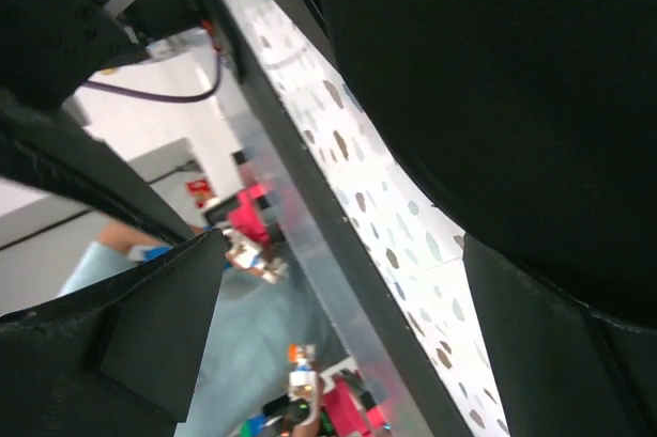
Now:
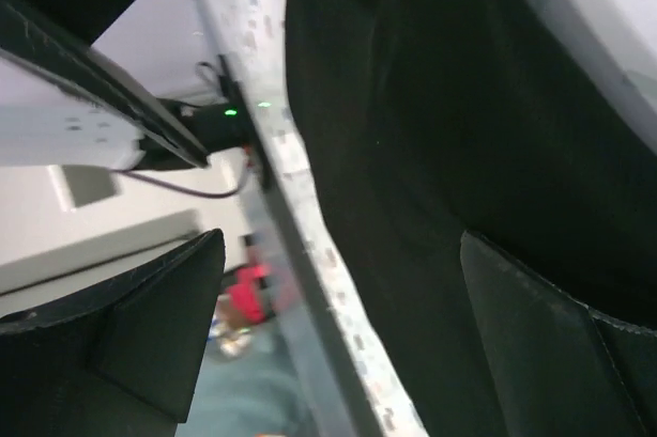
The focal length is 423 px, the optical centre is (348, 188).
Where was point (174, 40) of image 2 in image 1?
out of view
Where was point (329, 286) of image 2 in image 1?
[341, 189]
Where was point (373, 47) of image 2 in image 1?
out of view
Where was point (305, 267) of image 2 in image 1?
[307, 170]
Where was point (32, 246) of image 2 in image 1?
[28, 195]
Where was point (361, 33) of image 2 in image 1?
out of view
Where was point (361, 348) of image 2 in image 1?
[396, 267]
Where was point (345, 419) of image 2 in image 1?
[377, 344]
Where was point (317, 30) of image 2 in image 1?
out of view
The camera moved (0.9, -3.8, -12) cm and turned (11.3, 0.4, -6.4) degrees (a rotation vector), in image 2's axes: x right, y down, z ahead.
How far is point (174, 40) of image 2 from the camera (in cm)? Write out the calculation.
Same point in image 1: out of view, so can't triangulate
Depth by eye ≈ 75.9 cm
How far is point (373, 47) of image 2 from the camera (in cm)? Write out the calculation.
Same point in image 1: out of view, so can't triangulate
Depth by eye ≈ 16.3 cm
